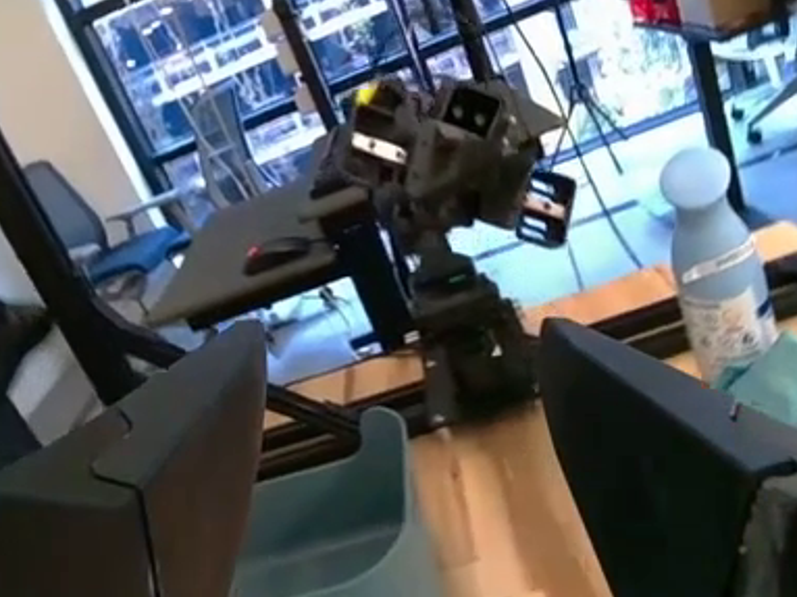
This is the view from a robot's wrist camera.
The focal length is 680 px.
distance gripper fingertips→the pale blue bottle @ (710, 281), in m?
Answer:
0.45 m
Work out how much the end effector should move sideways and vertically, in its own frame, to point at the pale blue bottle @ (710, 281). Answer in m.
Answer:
0.25 m to the right and 0.15 m down
